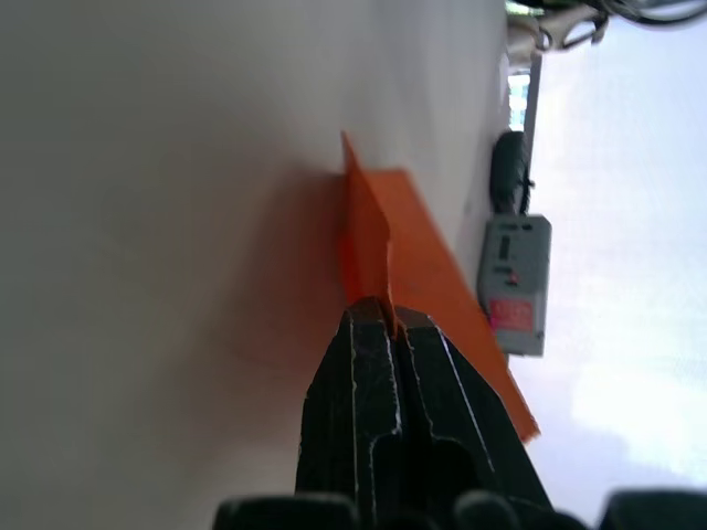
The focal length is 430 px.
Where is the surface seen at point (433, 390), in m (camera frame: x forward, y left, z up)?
(0.064, -0.012, -0.019)

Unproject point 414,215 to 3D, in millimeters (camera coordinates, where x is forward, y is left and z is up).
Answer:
(143, -20, 15)

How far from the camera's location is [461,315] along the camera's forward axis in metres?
0.129

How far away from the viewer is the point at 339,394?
6.4cm

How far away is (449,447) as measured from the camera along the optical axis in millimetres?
58

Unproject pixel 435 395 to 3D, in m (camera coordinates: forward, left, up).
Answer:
(0.063, -0.012, -0.020)

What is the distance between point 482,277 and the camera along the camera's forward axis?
17.22 inches

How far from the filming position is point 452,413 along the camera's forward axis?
0.201 ft

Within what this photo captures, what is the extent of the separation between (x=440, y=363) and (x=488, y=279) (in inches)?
15.12

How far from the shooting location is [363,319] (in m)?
0.079

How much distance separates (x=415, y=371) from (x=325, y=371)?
14 mm

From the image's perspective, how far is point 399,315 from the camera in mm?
83

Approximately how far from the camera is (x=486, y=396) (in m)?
0.065

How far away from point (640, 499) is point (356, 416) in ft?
0.110

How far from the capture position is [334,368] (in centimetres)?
6.9
